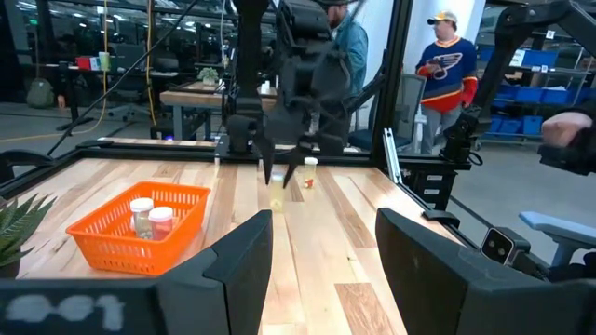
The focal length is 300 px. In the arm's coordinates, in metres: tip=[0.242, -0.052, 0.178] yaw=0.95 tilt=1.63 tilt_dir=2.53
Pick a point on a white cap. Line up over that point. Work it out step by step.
White cap: at (162, 213)
Where the gripper would land: below the picture
Offset right in the picture ≈ -0.162 m
Offset up in the picture ≈ 0.221 m
Picture right, in the arm's axes = (cos(yaw), sin(yaw)) = (cos(0.95), sin(0.95)) = (0.582, 0.813)
Picture up, in the arm's axes = (-sin(yaw), cos(yaw)) = (-0.813, 0.582)
Move = offset right × picture right + offset up × picture up = -0.162 × (0.582, 0.813) + 0.221 × (-0.813, 0.582) = (-0.274, -0.003) m
Target = tip + move = (0.242, -0.052) + (-0.274, -0.003) = (-0.032, -0.055) m
Distance to move = √((-0.274)² + (-0.003)²) = 0.274 m
Lined up to begin with (within 0.02 m)? 0.274 ≥ 0.02, so no
